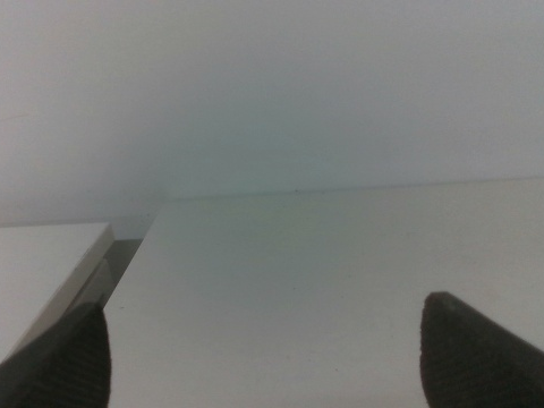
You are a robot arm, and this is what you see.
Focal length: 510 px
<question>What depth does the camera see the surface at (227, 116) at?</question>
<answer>Approximately 634 mm.</answer>
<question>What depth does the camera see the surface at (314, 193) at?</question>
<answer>Approximately 658 mm.</answer>
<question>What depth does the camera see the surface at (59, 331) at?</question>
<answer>Approximately 98 mm.</answer>
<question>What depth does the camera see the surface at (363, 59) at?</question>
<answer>Approximately 592 mm.</answer>
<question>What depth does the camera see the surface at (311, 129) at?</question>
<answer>Approximately 635 mm.</answer>
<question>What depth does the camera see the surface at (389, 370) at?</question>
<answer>Approximately 367 mm.</answer>
